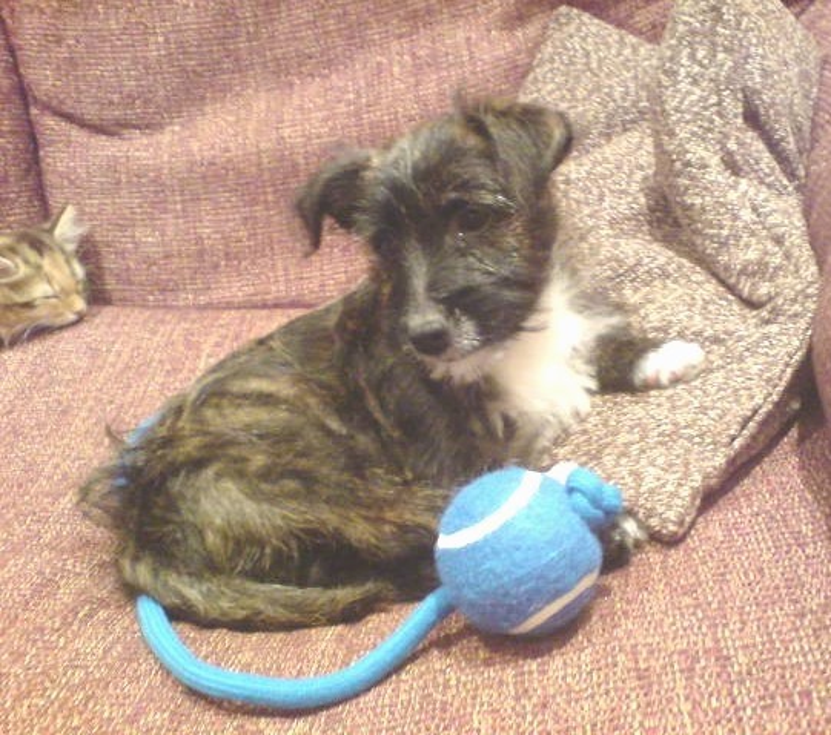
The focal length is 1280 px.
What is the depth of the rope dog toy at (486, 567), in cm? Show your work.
Endpoints: (157, 658), (624, 503)
Actual span ≈ 21.2 cm
Span in pixels = √((624 - 157)² + (658 - 503)²) = 492 px
Distance from the camera = focal length · actual span / span in pixels = 1280 · 21.2 / 492 = 55.2 cm
